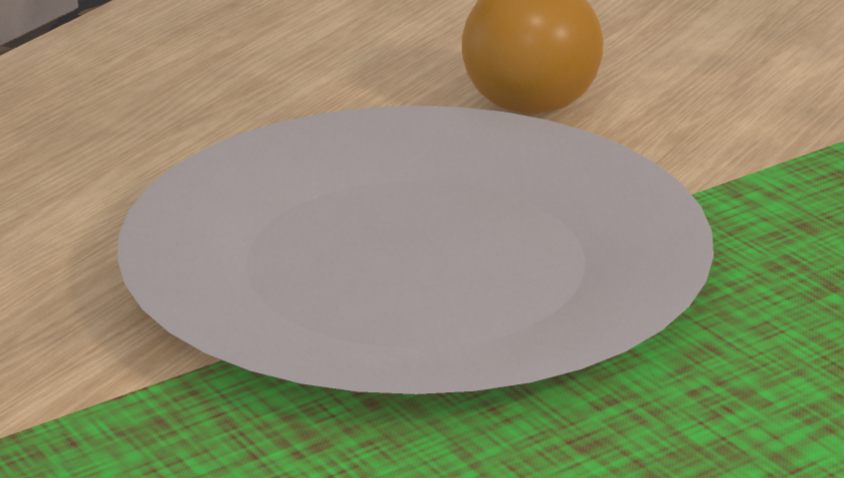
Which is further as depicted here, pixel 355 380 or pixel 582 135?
pixel 582 135

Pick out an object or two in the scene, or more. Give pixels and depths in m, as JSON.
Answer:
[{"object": "plate", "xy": [415, 249], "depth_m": 0.896}]

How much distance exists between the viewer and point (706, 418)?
78.9 centimetres

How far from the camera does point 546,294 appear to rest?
2.829ft

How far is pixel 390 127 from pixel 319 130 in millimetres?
33

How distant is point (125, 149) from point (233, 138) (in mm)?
61

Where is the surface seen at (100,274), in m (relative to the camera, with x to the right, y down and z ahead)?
(-0.135, 0.015, 0.887)

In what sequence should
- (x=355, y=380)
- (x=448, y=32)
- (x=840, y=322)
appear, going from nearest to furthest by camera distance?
(x=355, y=380)
(x=840, y=322)
(x=448, y=32)

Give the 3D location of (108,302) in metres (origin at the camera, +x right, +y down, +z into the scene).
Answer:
(-0.128, 0.026, 0.867)

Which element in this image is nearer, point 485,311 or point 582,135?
point 485,311

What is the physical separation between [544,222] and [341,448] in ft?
0.608

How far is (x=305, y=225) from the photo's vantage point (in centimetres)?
91.4

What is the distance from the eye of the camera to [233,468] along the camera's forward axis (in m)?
0.762

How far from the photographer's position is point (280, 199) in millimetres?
931

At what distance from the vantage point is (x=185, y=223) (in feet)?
2.951

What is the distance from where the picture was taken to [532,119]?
3.204 ft

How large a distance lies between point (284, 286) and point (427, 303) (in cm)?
6.1

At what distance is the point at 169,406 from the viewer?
798 mm
